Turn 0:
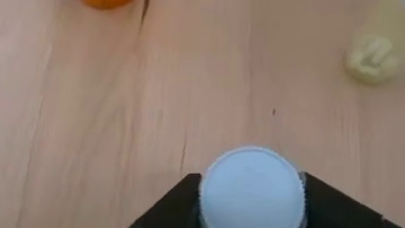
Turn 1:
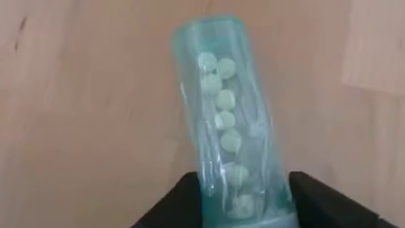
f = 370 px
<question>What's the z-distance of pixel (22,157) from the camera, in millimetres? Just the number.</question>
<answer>113</answer>
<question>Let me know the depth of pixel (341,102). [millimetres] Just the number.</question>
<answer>112</answer>
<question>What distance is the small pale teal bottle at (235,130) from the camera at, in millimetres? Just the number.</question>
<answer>94</answer>
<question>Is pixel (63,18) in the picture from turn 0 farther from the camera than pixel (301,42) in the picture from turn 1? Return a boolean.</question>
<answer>true</answer>
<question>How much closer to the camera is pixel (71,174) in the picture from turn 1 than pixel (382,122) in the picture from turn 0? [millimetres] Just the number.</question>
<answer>42</answer>
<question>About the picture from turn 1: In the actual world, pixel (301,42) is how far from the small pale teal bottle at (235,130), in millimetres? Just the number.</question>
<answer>42</answer>
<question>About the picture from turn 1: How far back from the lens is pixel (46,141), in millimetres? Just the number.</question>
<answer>114</answer>
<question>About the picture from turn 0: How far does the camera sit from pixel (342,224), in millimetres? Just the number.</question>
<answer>71</answer>
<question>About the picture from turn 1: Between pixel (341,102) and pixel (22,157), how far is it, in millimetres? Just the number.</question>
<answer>100</answer>
